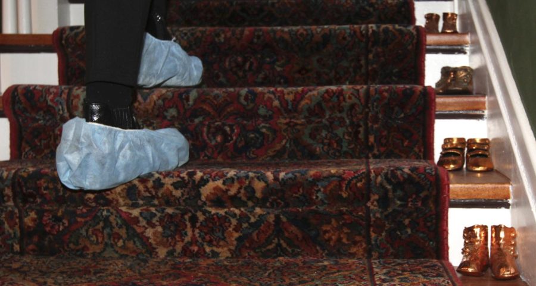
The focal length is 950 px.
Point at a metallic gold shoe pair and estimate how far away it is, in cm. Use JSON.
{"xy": [496, 250], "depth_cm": 207.2}
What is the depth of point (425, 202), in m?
2.01
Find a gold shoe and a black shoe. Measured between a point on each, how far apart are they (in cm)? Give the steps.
Gold shoe: pixel (504, 253), depth ≈ 205.1 cm
Black shoe: pixel (110, 116), depth ≈ 199.3 cm
Gap in the image plane ≈ 89.4 cm
Depth gap = 205.1 − 199.3 = 5.8 cm
Straight-line distance = √(gap in the image plane² + depth gap²) = √(89.4² + 5.8²) = 89.6 cm
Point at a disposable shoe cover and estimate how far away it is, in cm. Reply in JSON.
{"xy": [114, 153], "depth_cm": 197.6}
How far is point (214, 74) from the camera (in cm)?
255.8
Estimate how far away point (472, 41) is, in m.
2.59
